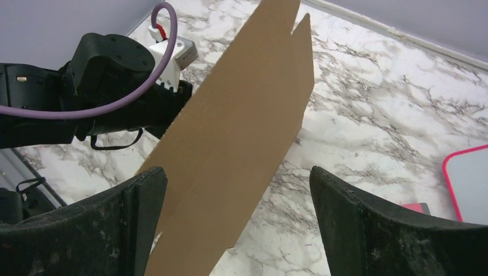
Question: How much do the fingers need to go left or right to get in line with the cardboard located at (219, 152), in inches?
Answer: 0.9 inches left

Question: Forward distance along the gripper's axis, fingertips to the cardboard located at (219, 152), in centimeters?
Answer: 7.6 centimeters

